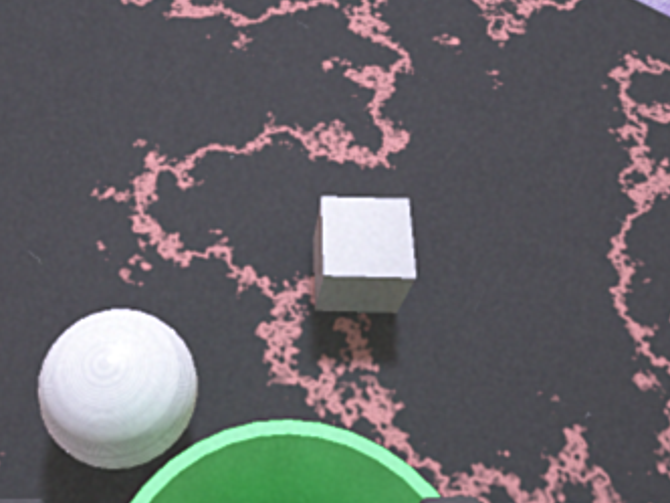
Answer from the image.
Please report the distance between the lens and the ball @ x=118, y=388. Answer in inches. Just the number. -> 8.0
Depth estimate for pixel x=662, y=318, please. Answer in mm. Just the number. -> 306
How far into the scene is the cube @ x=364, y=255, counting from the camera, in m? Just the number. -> 0.261
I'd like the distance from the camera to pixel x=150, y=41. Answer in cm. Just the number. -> 34.7
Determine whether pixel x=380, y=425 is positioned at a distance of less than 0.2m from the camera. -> nope
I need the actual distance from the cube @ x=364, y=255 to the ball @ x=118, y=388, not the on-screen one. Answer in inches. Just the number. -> 4.3
